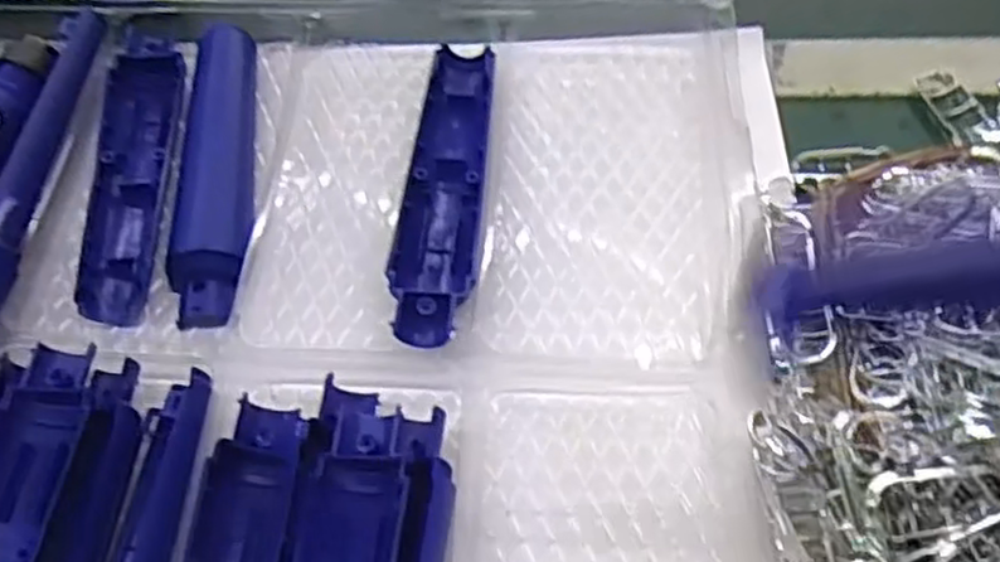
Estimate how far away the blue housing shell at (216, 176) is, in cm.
43.9
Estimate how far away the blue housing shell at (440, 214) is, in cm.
42.2
